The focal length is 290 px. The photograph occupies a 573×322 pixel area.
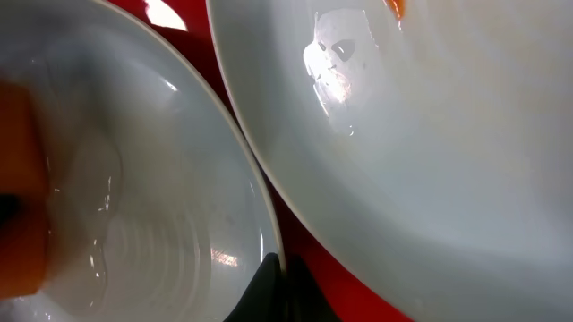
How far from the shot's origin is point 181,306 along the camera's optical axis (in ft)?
0.401

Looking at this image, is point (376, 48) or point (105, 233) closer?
point (376, 48)

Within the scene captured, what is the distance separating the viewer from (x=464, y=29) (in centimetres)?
7.8

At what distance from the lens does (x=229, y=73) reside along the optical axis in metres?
0.097

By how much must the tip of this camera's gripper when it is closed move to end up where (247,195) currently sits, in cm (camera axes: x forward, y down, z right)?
(1.3, -2.2, -1.3)

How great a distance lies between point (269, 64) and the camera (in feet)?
0.319

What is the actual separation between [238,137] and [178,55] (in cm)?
3.6

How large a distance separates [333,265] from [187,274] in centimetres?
6.1

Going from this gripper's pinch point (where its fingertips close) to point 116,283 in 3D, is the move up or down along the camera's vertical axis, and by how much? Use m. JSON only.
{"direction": "down", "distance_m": 0.021}

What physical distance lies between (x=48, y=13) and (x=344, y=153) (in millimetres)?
123

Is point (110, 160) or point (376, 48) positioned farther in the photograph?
point (110, 160)

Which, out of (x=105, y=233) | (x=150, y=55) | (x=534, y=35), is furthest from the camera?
(x=105, y=233)

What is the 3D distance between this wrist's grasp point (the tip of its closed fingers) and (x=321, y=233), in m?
0.017

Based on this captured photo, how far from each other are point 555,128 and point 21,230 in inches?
7.71

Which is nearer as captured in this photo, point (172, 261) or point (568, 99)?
point (568, 99)

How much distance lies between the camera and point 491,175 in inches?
3.20

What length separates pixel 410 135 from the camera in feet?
0.285

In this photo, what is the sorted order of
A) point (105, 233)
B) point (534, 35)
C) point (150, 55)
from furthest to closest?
point (105, 233) → point (150, 55) → point (534, 35)

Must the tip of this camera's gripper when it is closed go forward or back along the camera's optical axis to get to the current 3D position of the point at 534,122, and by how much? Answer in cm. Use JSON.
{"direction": "back", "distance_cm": 1.8}

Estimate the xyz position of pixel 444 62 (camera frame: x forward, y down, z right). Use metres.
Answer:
(0.081, -0.027, 0.045)

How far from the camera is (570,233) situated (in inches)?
3.02

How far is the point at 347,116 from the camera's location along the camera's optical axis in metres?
0.094

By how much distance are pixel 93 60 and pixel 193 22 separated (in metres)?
0.048

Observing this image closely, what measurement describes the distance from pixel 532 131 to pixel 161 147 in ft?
0.397

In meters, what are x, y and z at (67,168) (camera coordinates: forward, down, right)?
(0.129, 0.004, -0.097)

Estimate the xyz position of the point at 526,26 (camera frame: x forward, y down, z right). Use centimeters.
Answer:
(7.4, -3.4, 6.2)

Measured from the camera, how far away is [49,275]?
0.449 feet
